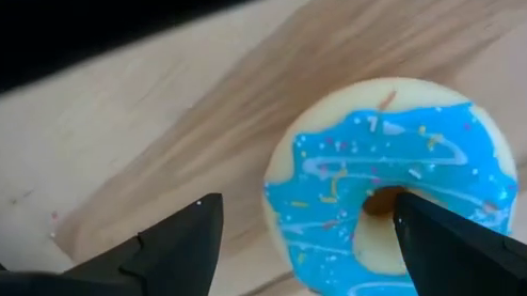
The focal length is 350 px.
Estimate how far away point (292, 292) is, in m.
0.17
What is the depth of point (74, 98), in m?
0.14
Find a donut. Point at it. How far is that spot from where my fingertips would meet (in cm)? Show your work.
Where the fingertips would meet: pixel (311, 210), depth ≈ 11.0 cm
Donut: pixel (395, 131), depth ≈ 10.5 cm
Ahead = object depth - fingertip depth = 10.5 - 11.0 = -0.5 cm
Right of the fingertips ≈ 2.5 cm
Down from the fingertips ≈ -2.5 cm
Straight-line distance = √(ahead² + right² + down²) = √((-0.5)² + 2.5² + (-2.5)²) = 3.6 cm
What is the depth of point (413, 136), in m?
0.10
